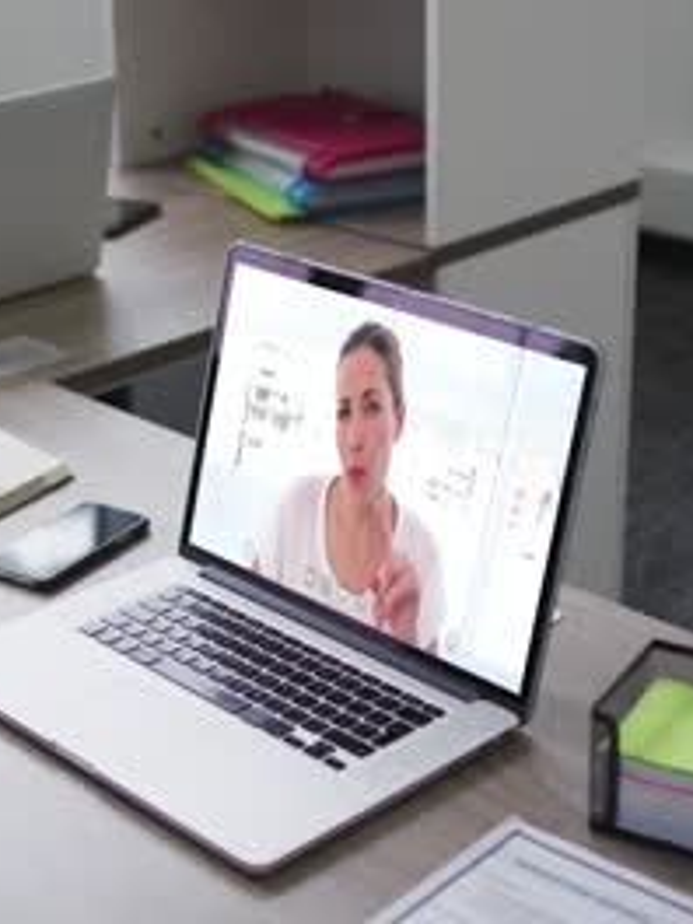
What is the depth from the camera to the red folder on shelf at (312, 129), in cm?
248.6
